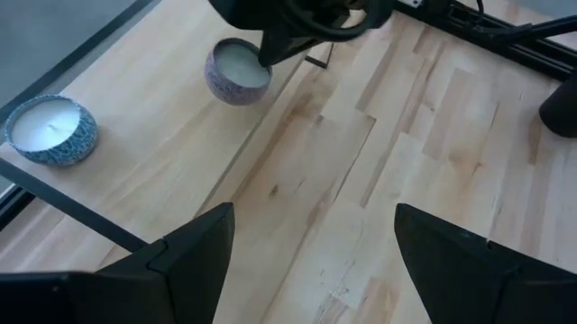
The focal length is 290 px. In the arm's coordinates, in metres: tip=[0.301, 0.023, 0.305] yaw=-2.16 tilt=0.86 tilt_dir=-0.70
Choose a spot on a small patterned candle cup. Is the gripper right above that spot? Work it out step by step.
Small patterned candle cup: pixel (50, 129)
Spot straight below the gripper: (269, 292)
Error right in the picture ~ -0.202 m
Error up in the picture ~ 0.109 m
Picture right, in the arm's axes = (cos(yaw), sin(yaw)) = (cos(-2.16), sin(-2.16)) = (-0.556, -0.831)
Picture up, in the arm's axes = (-sin(yaw), cos(yaw)) = (0.831, -0.556)
Move = error right * picture right + error up * picture up = -0.202 * (-0.556, -0.831) + 0.109 * (0.831, -0.556) = (0.203, 0.107) m
Goal = tip + move = (0.301, 0.023) + (0.203, 0.107) = (0.504, 0.130) m
Distance to move = sqrt(0.203**2 + 0.107**2) = 0.229 m
Lined up (within 0.02 m)? 0.229 >= 0.02, so no
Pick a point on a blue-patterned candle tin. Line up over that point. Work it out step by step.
Blue-patterned candle tin: pixel (65, 154)
Spot straight below the gripper: (269, 292)
Error right in the picture ~ -0.190 m
Error up in the picture ~ 0.092 m
Picture right, in the arm's axes = (cos(yaw), sin(yaw)) = (cos(-2.16), sin(-2.16)) = (-0.556, -0.831)
Picture up, in the arm's axes = (-sin(yaw), cos(yaw)) = (0.831, -0.556)
Move = error right * picture right + error up * picture up = -0.190 * (-0.556, -0.831) + 0.092 * (0.831, -0.556) = (0.182, 0.107) m
Goal = tip + move = (0.301, 0.023) + (0.182, 0.107) = (0.483, 0.130) m
Distance to move = sqrt(0.182**2 + 0.107**2) = 0.211 m
Already lined up (within 0.02 m)? 0.211 >= 0.02, so no
